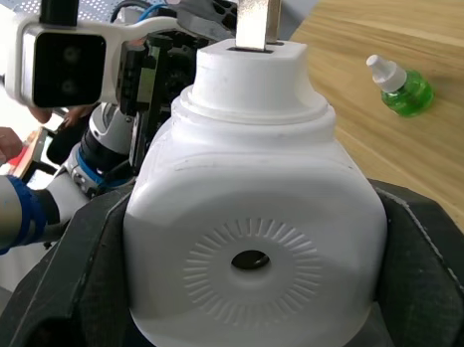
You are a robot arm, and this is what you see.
the spare green bottle at pixel (402, 88) grasp width	3.8 cm
viewer distance to the spare green bottle at pixel (402, 88)	38.7 cm
